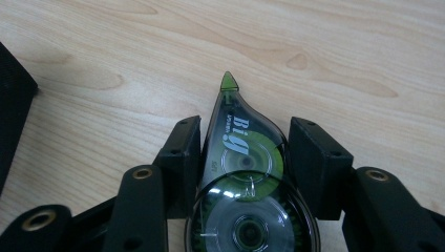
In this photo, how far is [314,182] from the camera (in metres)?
0.076

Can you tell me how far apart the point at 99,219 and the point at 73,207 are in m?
0.047

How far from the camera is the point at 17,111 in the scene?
0.112 meters

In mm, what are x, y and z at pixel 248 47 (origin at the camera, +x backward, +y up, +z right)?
(-146, 51, 17)

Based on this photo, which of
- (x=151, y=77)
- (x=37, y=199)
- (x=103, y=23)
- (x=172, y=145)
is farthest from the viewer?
(x=103, y=23)

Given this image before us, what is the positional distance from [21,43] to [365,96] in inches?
8.51

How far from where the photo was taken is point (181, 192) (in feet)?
0.241

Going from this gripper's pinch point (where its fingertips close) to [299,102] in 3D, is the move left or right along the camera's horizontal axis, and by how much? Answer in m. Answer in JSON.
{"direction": "right", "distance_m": 0.034}

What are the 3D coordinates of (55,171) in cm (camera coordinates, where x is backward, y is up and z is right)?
(-10.7, -2.1, -7.9)

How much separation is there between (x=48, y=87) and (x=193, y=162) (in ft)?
0.353

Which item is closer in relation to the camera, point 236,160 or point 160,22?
point 236,160

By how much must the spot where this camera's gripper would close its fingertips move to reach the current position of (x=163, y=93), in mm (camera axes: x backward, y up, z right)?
(-16, 27, -42)

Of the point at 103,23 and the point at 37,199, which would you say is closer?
the point at 37,199

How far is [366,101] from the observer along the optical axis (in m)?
0.127

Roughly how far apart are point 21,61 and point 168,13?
9.8 centimetres

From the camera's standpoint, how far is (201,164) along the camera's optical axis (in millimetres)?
87

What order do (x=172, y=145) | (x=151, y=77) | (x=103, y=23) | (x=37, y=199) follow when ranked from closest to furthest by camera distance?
(x=172, y=145) < (x=37, y=199) < (x=151, y=77) < (x=103, y=23)

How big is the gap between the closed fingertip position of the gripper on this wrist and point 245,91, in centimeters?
3.4

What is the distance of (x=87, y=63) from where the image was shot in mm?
139

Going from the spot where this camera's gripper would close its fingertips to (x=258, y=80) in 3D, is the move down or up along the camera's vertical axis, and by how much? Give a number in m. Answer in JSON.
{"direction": "up", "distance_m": 0.035}

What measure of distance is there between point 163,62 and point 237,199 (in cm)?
10.0

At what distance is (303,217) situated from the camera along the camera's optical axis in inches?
2.84

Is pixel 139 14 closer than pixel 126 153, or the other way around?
pixel 126 153

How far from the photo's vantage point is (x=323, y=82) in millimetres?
133

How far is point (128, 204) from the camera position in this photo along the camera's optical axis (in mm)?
56

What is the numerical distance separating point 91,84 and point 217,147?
0.093 meters

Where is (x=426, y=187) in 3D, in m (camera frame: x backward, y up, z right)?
(-0.104, -0.028, 0.095)
